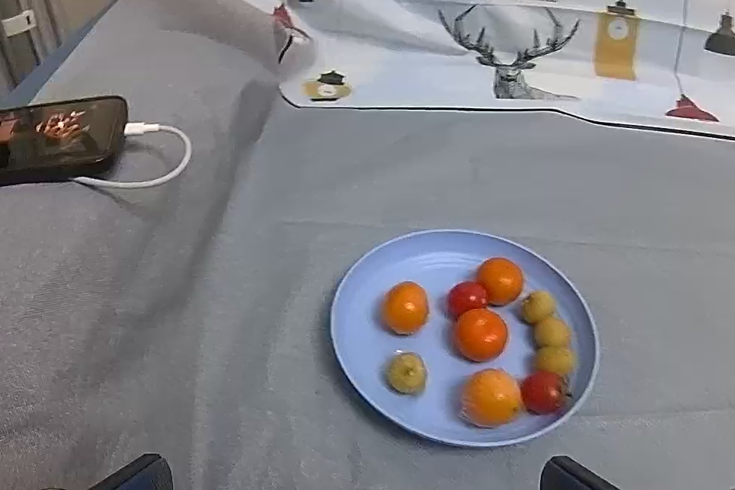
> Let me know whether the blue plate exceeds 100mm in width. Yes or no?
Yes.
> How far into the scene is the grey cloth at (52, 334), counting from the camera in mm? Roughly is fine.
257mm.
